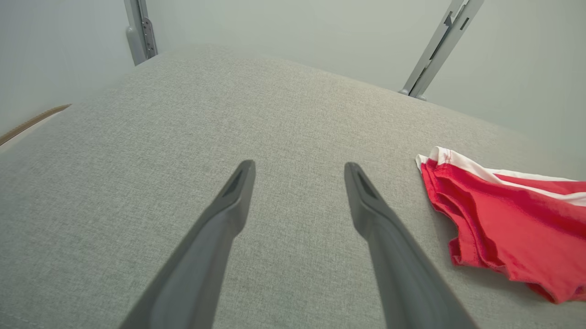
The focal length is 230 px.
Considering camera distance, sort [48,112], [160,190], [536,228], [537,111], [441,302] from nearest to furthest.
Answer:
[441,302] → [160,190] → [536,228] → [48,112] → [537,111]

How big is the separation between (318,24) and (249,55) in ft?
1.332

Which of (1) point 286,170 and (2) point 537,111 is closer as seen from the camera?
(1) point 286,170

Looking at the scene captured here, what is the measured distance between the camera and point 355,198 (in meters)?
0.088

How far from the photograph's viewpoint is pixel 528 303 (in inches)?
7.57

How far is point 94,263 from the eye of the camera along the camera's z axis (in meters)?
0.158

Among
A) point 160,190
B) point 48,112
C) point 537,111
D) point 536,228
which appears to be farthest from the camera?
point 537,111

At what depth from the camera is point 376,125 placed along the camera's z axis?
32.6cm

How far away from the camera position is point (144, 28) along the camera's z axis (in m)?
0.808

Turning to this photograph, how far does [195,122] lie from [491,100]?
95.8 centimetres

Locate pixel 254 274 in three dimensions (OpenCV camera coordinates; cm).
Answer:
(-3.0, 9.3, 17.4)

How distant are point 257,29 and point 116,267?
2.617ft

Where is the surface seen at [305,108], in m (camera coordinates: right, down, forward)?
(0.019, -0.071, 0.324)

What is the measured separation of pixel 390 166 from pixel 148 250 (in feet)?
0.861

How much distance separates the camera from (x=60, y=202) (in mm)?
179

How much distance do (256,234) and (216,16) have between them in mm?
827

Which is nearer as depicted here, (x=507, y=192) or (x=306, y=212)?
(x=306, y=212)

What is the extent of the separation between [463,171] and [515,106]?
784 mm

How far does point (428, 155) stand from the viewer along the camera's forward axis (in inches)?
11.86

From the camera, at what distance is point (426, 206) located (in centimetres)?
24.1

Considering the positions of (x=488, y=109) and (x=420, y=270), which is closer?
(x=420, y=270)

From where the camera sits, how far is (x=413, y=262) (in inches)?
2.46

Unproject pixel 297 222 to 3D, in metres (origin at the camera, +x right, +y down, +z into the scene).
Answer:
(0.004, 0.061, 0.204)
